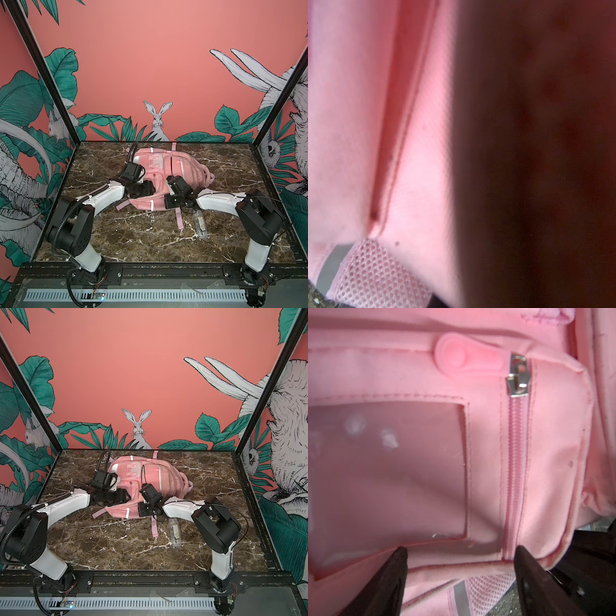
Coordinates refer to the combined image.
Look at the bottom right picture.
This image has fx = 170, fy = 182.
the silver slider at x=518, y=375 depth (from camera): 8 centimetres
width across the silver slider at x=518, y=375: 1 centimetre
